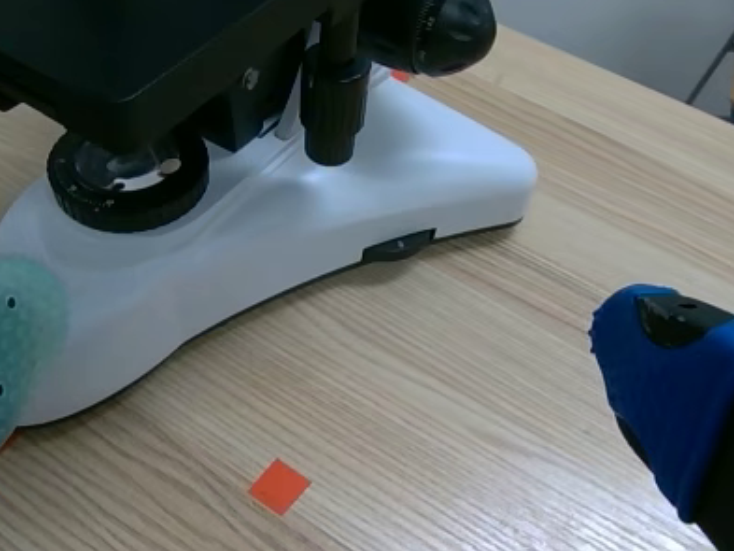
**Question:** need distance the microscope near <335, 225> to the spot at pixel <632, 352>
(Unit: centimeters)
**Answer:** Best guess: 24.7 centimeters.

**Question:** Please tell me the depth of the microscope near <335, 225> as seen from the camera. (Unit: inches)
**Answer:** Roughly 13.6 inches from the viewpoint.

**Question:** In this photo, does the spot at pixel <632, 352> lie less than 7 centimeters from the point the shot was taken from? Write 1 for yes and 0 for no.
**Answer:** 0

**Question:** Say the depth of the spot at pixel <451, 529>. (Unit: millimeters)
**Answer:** It's roughly 306 millimeters from the lens.

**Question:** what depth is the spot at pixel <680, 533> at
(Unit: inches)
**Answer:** I'd estimate 12.3 inches.

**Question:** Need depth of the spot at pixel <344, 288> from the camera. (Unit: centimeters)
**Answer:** Its depth is about 38.3 centimeters.

